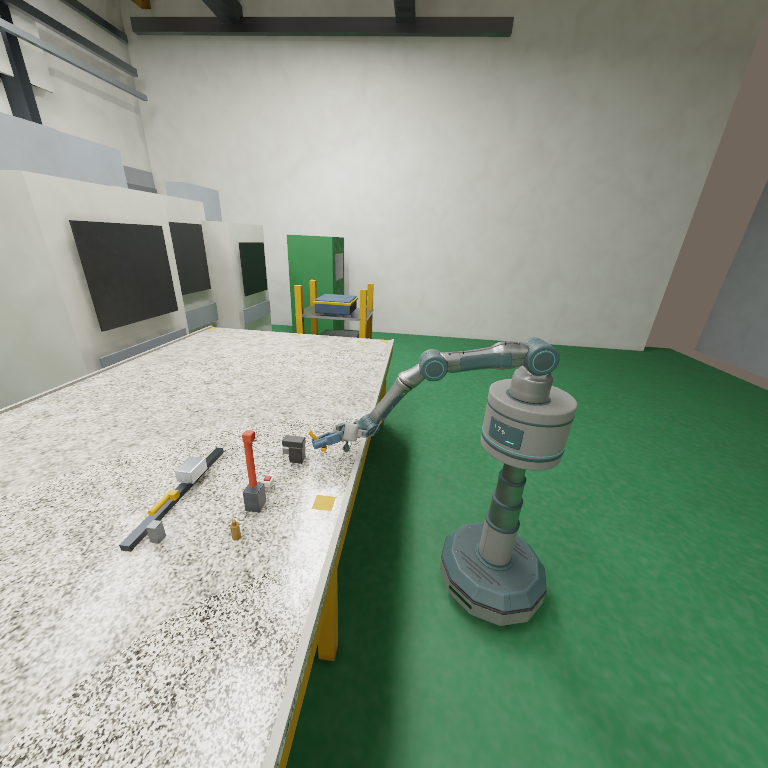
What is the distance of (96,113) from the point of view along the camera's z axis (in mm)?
4961

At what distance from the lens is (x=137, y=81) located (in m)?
5.487

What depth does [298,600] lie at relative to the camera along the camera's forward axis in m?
0.846

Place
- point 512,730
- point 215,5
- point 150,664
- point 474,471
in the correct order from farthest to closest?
point 215,5, point 474,471, point 512,730, point 150,664

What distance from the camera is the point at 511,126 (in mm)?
5215

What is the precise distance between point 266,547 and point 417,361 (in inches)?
171.06

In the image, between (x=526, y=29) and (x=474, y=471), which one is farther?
(x=526, y=29)

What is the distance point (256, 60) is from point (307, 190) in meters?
1.889

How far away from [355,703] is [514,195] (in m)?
6.512

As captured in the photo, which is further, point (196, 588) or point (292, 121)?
point (292, 121)

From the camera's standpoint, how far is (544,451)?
1.310 meters

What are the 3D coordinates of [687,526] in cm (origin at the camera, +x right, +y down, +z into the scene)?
(206.5, 97.0, 228.5)

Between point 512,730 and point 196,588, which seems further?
point 512,730

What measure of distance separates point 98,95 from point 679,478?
8645 millimetres

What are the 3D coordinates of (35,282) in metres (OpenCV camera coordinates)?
(-2.164, -0.630, 2.085)

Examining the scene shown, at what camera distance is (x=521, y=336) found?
6.451m

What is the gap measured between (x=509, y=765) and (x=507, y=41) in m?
7.396

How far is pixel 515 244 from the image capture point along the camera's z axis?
230.20 inches

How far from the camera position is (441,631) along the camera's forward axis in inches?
62.77

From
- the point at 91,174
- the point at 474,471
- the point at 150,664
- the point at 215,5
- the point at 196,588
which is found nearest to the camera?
the point at 150,664

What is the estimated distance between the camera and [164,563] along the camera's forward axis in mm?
923

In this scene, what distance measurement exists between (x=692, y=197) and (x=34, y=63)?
30.186 feet

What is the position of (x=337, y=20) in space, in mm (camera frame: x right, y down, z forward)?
(-674, -5268, 4865)
